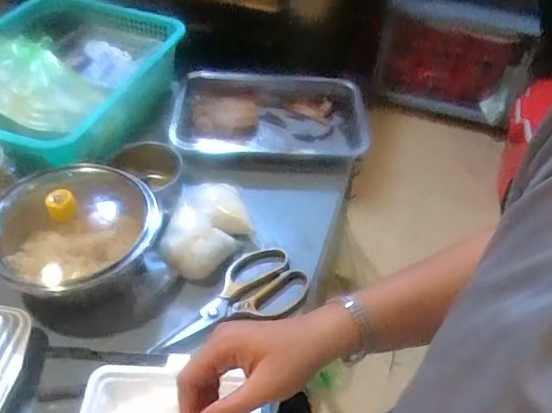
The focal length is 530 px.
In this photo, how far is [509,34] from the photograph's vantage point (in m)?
2.334

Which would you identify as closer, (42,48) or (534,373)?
(534,373)

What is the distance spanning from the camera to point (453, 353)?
11.95 inches

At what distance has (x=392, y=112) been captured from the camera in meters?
2.313

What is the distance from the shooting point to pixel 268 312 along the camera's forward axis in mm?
642

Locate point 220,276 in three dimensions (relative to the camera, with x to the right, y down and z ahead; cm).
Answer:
(-7.1, 8.9, 67.5)

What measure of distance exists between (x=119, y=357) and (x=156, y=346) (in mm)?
41

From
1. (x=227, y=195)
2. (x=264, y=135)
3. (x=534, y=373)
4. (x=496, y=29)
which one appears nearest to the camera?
(x=534, y=373)

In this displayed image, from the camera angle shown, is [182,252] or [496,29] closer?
[182,252]

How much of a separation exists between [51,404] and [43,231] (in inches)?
8.51

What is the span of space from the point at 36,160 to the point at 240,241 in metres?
0.294

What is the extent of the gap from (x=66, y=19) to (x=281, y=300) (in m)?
0.650

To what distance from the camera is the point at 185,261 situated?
65.5cm

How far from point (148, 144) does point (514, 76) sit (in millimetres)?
2097

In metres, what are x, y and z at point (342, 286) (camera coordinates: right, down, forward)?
(0.129, 0.154, 1.017)

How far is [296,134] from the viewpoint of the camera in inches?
35.82

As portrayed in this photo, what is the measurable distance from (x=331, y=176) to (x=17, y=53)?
0.498m

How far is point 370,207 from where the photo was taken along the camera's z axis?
2.264 meters

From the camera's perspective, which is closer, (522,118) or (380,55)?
(522,118)

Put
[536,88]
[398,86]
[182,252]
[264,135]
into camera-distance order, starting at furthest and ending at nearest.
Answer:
[398,86], [536,88], [264,135], [182,252]

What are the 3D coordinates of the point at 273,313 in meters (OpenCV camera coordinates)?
(-0.003, 0.130, 0.642)

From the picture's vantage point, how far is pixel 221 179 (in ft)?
2.737

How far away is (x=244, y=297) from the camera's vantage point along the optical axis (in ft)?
2.152
